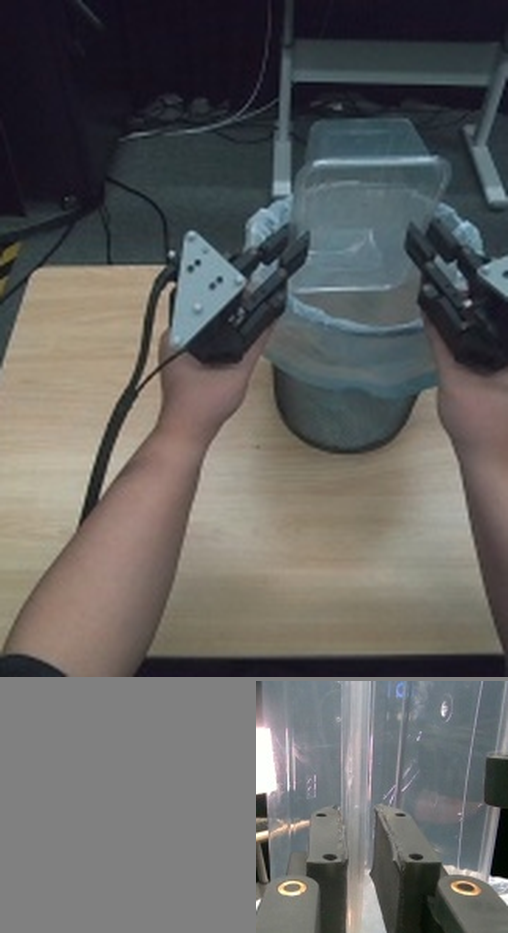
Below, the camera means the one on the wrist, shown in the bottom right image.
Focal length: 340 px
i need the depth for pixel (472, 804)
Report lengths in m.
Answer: 0.195 meters
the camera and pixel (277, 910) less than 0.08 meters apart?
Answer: yep
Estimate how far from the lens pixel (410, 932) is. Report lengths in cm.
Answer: 8.1 centimeters
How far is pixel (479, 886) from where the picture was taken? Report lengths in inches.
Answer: 3.0 inches
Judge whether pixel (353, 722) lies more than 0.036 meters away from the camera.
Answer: yep
